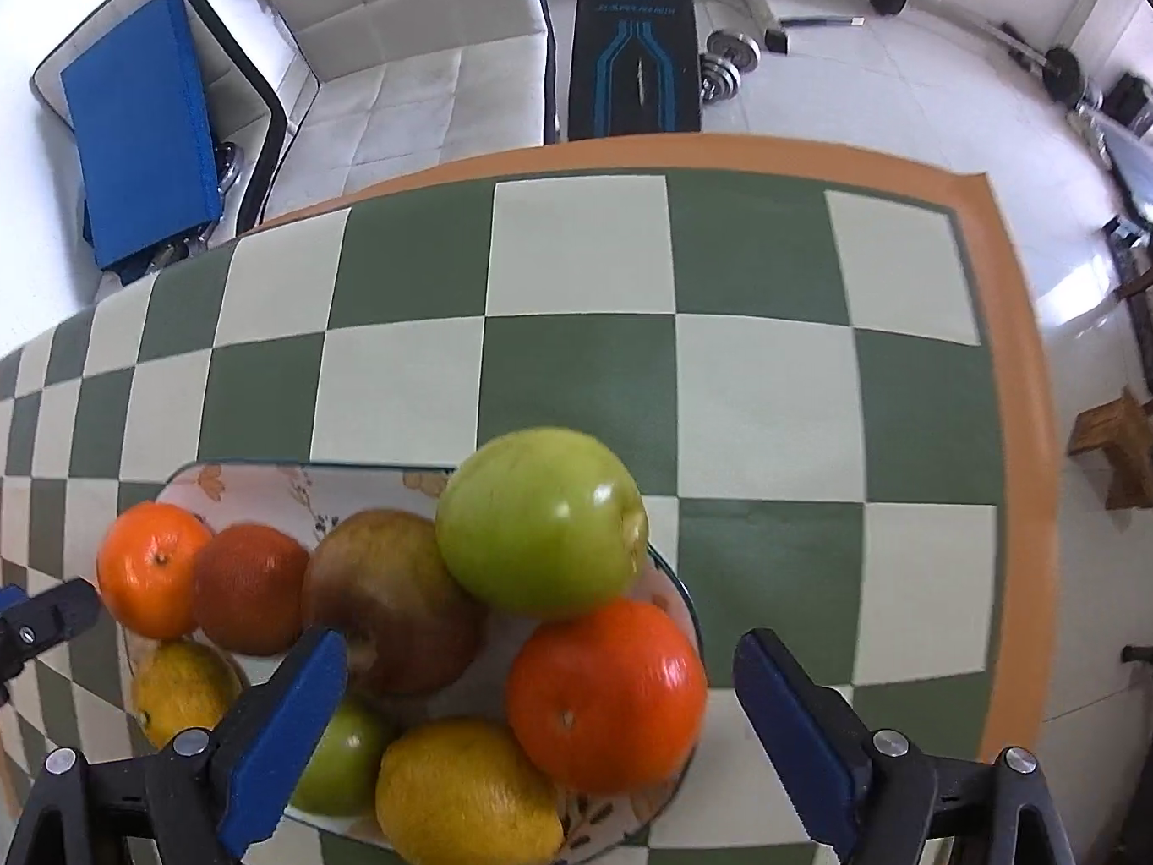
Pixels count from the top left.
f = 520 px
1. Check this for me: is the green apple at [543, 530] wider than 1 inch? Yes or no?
yes
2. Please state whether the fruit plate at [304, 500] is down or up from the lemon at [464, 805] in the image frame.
up
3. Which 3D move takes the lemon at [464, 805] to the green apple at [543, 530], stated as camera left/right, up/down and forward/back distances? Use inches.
right: 0.9 / up: 3.3 / back: 0.1
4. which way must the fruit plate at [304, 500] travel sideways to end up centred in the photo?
right
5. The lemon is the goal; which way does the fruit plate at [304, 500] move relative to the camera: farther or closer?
closer
